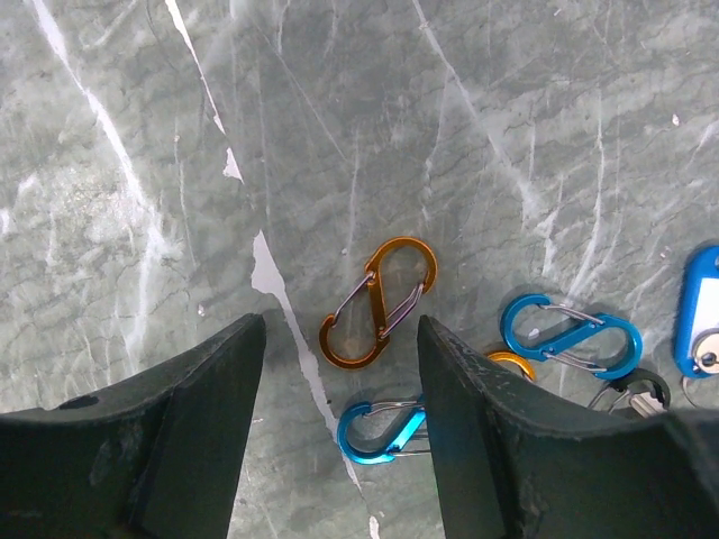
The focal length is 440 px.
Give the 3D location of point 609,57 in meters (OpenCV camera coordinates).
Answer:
(0.084, -0.072, 0.146)

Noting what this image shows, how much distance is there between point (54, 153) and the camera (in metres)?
0.14

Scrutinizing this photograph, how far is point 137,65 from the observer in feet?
0.47

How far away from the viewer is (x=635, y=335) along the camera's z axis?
0.15m

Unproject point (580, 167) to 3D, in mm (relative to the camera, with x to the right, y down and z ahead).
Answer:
(76, -36, 150)

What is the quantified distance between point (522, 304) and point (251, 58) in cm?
12.2

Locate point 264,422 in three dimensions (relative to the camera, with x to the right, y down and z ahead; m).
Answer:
(-0.034, 0.054, 0.158)

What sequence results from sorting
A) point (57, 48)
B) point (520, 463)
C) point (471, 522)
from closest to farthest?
point (520, 463) → point (471, 522) → point (57, 48)

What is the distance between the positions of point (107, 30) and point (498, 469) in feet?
0.55

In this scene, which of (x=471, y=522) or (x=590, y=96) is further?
(x=590, y=96)

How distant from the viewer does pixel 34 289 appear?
15.0 cm

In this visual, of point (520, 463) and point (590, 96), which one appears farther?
point (590, 96)

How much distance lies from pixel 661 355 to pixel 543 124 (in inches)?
3.73

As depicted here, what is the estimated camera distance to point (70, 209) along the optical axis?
14.7 cm

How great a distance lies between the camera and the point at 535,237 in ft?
0.50

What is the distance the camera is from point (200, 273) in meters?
0.15

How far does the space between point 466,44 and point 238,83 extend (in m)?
0.08

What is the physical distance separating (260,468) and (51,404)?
0.08 meters

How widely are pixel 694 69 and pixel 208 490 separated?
0.20m

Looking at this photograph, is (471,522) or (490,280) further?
(490,280)

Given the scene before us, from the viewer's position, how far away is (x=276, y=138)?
5.75 inches

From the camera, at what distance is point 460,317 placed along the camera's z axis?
0.510ft

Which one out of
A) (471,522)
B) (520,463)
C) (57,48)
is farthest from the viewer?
(57,48)
